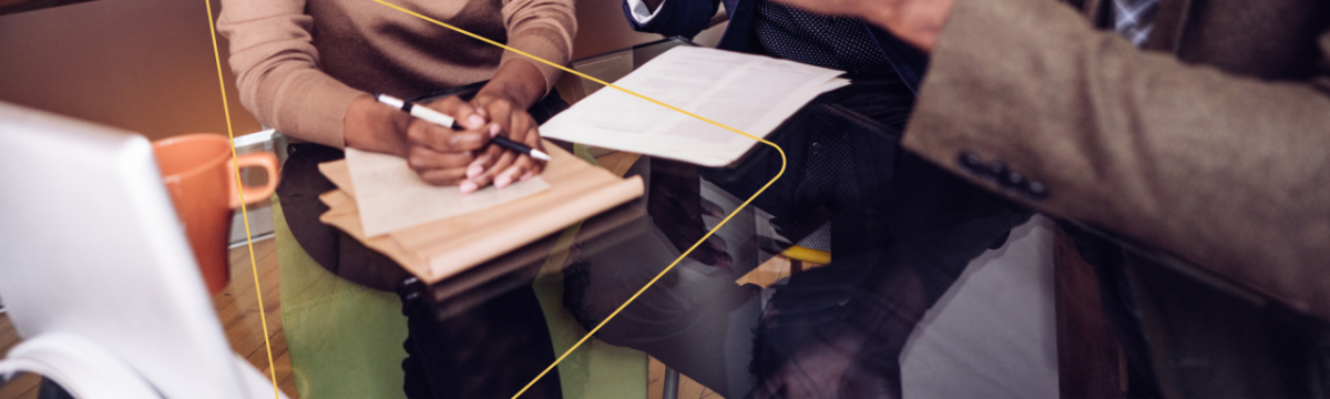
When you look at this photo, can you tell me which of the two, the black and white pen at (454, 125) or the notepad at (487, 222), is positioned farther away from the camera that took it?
the black and white pen
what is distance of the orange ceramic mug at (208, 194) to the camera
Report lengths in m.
around 0.459 m
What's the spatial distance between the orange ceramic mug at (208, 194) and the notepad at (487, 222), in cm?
around 19.0 cm
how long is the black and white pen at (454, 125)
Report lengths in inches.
around 6.2 in
